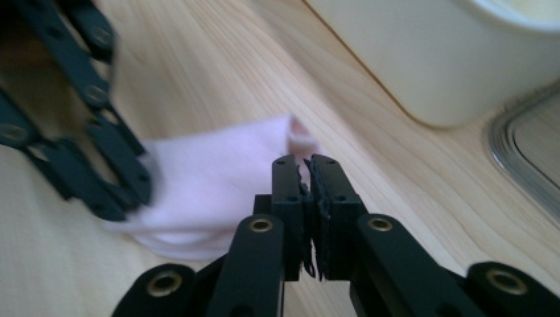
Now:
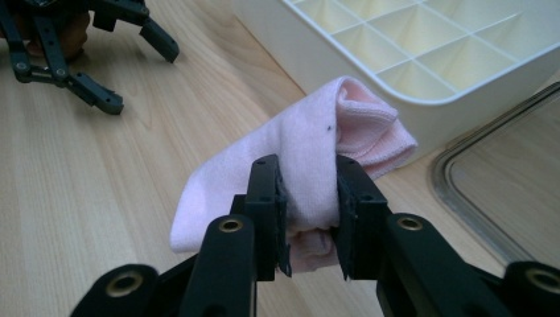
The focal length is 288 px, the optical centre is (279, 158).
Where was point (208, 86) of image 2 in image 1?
[216, 16]
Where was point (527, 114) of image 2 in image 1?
out of view
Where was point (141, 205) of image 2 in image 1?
hidden
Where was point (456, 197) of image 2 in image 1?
[519, 165]
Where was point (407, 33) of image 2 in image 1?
out of view
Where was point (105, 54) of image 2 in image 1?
out of view
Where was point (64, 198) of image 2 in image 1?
hidden
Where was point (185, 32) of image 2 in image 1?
out of view
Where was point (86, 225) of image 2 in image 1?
hidden
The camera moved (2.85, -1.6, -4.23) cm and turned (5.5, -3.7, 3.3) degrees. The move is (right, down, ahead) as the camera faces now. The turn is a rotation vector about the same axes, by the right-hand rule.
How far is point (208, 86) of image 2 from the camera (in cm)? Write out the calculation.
Same point in image 1: (216, 16)
Lens distortion: small
Without the rotation = (216, 16) rotated by (-5.5, 3.7, -3.3) degrees = (231, 53)
Parallax in y = 53 − 86 = -33 px
Pixels from centre = 53 − 158 = -105 px
Depth = (focal length × move down − pixels from centre × move ahead) / parallax = (288 × (-1.6) − (-105) × (-4.23)) / (-33) = (-460.8 − 444.15) / (-33) = -904.95 / (-33) = 27.4 cm
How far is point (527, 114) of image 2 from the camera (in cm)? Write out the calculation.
Same point in image 1: out of view, so can't triangulate
Estimated depth ≈ 24.1 cm
